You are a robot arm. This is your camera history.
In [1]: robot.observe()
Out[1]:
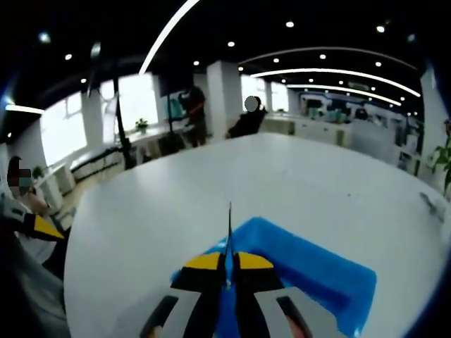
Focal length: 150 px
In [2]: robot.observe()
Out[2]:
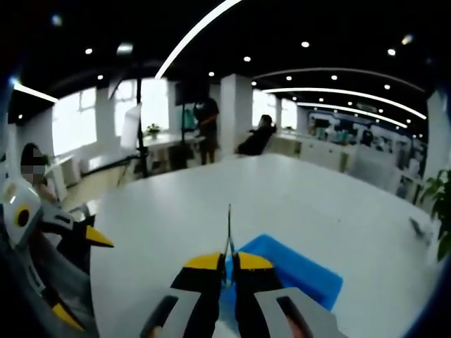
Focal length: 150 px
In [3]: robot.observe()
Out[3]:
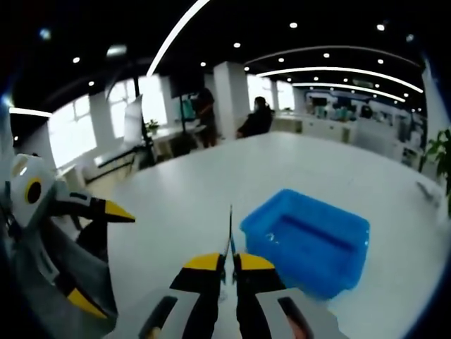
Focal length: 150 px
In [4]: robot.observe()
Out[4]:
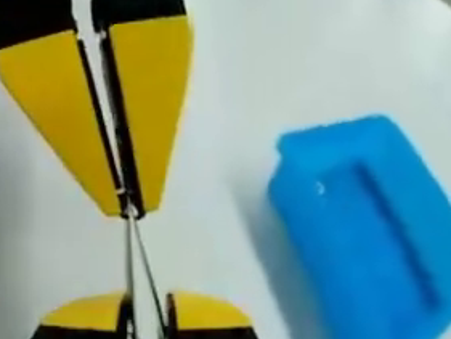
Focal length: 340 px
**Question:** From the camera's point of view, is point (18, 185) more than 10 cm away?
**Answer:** yep

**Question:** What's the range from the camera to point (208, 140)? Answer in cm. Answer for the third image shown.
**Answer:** ~259.6 cm

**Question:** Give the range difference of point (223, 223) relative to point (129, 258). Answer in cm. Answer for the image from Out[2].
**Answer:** ~13.5 cm

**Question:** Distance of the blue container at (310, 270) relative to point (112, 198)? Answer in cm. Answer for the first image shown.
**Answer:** ~48.2 cm

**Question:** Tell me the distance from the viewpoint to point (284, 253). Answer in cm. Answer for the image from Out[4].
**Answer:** ~23.8 cm

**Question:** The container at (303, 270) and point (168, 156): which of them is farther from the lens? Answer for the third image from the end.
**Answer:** point (168, 156)

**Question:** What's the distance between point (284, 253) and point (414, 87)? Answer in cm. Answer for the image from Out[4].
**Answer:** ~34.5 cm

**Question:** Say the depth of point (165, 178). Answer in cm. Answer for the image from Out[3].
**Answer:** ~49.3 cm

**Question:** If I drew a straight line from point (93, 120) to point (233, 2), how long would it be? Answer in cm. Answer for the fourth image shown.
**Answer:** ~47.7 cm

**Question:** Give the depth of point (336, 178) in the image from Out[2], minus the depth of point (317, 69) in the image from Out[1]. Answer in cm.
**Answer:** -232.2 cm

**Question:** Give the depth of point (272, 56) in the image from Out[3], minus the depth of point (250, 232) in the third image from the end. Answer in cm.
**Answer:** 280.5 cm

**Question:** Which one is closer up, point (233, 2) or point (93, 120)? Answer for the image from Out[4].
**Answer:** point (93, 120)

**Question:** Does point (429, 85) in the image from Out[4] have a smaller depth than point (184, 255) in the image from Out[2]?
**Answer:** nope

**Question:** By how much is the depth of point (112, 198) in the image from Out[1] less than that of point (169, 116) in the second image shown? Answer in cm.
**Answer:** 355.6 cm

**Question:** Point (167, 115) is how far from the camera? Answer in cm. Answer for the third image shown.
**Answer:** ~385.3 cm

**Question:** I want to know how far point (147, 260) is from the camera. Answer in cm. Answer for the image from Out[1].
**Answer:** ~17.4 cm

